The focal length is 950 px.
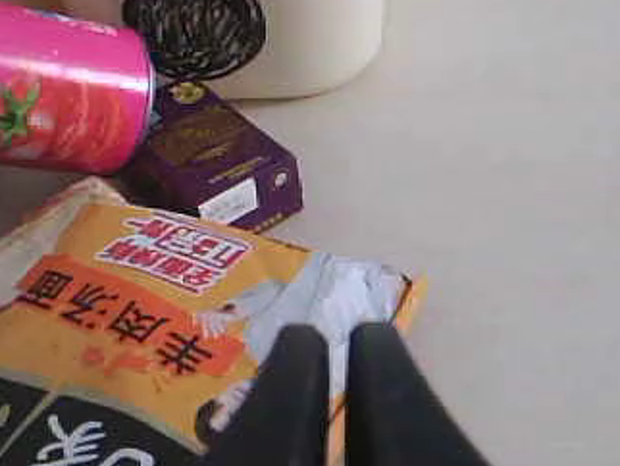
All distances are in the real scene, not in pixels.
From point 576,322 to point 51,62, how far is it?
0.228 m

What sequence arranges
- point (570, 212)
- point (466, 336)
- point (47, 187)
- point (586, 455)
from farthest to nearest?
point (47, 187)
point (570, 212)
point (466, 336)
point (586, 455)

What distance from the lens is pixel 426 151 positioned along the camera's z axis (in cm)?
43.4

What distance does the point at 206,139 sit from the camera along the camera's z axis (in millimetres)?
410

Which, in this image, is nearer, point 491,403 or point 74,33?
point 491,403

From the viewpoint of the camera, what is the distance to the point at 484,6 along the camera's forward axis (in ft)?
1.725

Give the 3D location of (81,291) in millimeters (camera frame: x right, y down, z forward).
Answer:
(-76, 19, 326)

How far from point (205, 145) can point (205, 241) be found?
0.079 meters

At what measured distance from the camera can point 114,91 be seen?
39.4cm

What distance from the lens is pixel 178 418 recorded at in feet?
0.949

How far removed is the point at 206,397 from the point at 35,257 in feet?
0.303

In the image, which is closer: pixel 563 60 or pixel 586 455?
pixel 586 455

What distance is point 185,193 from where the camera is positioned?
384 mm

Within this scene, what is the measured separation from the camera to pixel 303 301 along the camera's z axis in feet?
1.064

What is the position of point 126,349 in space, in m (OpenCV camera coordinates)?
(-0.057, 0.036, 0.306)

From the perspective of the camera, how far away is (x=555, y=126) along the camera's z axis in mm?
436

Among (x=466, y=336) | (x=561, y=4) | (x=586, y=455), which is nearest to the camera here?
(x=586, y=455)

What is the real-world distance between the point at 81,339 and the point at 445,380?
0.124 m

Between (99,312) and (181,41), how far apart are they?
0.584 ft

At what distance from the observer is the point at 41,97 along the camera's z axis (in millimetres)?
379

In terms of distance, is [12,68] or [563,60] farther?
[563,60]

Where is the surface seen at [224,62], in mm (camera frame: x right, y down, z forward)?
(-42, -83, 460)

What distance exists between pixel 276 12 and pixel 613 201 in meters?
0.174
